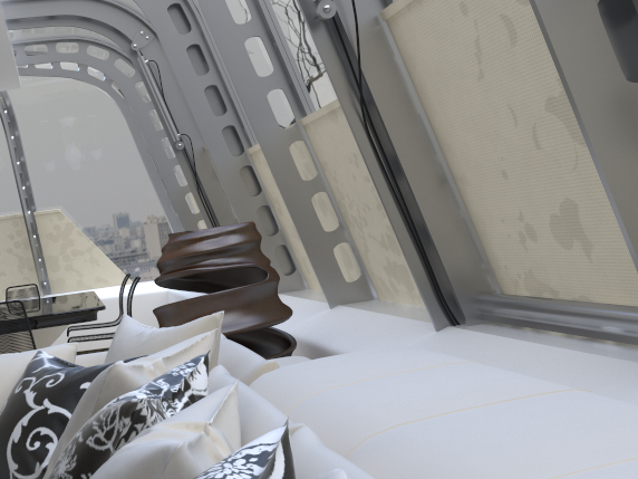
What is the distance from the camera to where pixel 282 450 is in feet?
4.52

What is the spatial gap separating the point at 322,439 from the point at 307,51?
3326mm

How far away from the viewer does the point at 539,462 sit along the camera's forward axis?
1.33m

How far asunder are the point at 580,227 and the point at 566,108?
0.40m

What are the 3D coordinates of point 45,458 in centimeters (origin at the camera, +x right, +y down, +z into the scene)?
(-71, 57, 251)

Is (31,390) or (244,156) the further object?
(244,156)

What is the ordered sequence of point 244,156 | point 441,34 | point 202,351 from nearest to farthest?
point 202,351
point 441,34
point 244,156

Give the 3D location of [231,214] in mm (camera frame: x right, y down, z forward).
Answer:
(-728, -203, 8192)

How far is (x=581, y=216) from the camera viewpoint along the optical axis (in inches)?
116

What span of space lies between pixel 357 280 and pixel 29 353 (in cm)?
251

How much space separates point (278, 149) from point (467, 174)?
6.04 ft

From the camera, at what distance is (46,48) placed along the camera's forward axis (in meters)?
9.80

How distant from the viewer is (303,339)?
4880 mm

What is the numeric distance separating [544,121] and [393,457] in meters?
1.64

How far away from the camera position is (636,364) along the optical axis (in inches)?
102

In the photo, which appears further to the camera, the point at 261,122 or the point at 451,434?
the point at 261,122

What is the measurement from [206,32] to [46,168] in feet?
17.3

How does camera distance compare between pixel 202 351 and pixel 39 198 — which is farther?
pixel 39 198

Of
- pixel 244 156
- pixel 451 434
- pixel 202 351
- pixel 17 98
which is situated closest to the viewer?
pixel 451 434

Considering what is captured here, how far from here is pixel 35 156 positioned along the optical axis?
11.3 m

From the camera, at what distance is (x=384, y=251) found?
4.87m

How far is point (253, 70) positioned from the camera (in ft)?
17.1

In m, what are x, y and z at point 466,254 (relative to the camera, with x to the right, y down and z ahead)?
(0.55, 0.06, 3.75)
